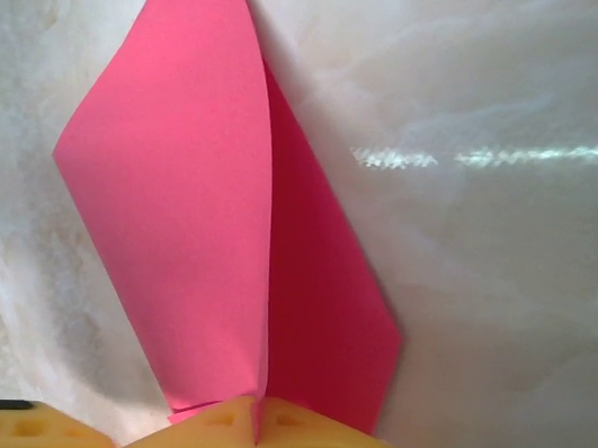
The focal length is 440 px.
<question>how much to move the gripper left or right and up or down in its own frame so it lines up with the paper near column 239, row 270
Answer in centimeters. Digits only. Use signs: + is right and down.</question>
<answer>[-0.5, -2.2]</answer>
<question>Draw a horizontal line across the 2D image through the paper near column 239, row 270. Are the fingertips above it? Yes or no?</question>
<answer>no</answer>
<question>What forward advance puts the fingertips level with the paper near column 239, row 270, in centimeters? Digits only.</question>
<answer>2.6</answer>
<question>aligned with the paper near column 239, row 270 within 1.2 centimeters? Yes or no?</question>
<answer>no</answer>
